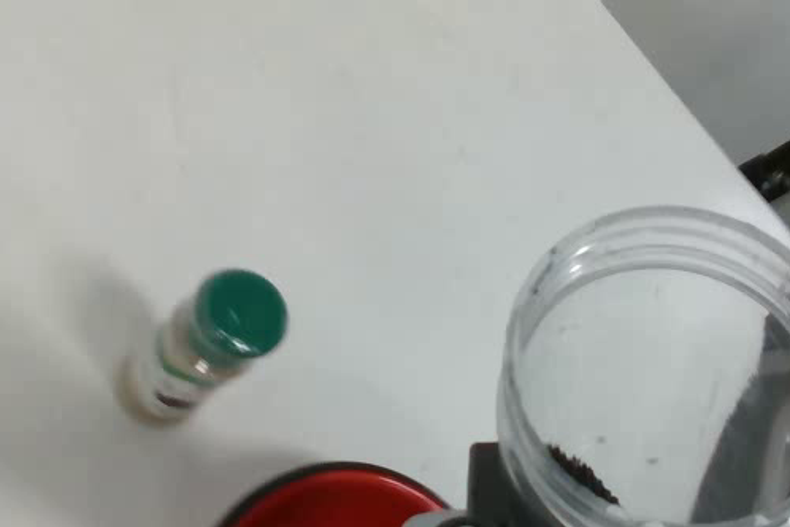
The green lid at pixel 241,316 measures 35 mm across.
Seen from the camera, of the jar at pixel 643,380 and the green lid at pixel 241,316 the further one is the green lid.
